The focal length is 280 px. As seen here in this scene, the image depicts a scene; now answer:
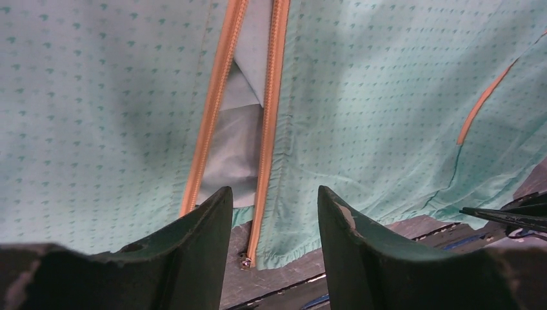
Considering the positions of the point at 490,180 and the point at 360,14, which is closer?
the point at 360,14

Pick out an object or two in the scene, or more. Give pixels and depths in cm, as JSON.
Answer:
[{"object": "small metal fitting", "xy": [246, 261], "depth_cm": 23.7}]

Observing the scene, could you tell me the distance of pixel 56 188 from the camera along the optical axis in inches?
4.93

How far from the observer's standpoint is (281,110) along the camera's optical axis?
0.146 m

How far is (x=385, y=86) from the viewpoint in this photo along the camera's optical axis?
0.540ft

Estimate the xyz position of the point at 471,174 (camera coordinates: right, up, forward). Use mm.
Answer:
(168, -16, 239)

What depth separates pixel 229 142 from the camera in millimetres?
153

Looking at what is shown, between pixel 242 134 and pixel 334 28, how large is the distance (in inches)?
2.75

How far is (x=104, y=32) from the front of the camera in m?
0.099

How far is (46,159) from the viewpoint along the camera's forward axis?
11.8cm

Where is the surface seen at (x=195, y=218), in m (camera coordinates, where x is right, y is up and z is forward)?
(-0.029, -0.022, 0.099)

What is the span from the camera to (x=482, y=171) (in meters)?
0.233

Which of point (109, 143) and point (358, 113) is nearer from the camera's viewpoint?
point (109, 143)

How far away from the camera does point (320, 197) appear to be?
141 millimetres

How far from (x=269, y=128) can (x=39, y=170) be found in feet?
0.346

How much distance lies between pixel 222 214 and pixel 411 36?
13.2 cm

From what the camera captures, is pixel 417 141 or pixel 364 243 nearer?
pixel 364 243

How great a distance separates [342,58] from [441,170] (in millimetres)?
150
